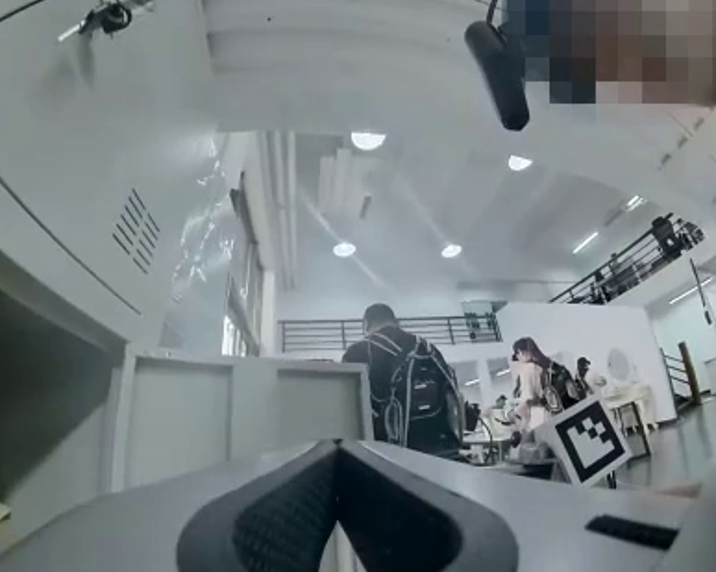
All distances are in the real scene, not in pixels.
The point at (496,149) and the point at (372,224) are 380 cm apart.
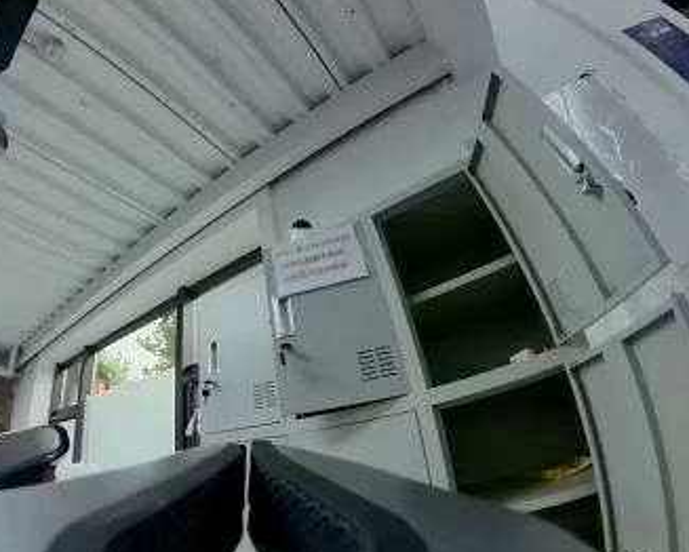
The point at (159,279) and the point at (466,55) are 226 cm apart.
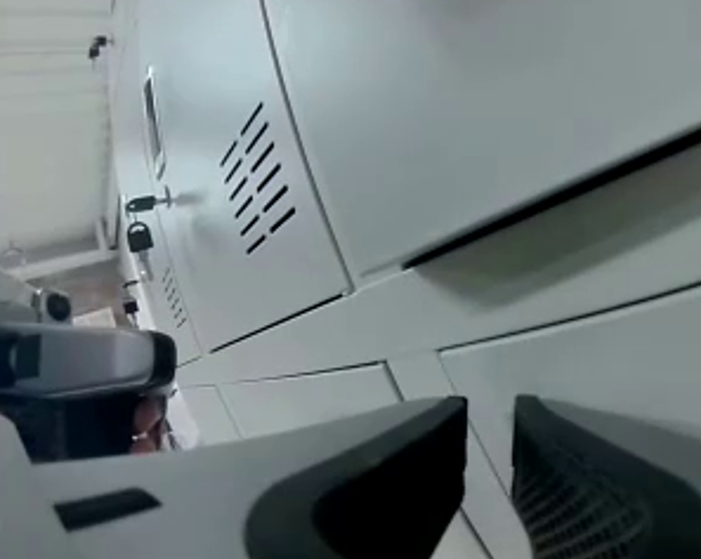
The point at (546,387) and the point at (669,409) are 4 cm apart.
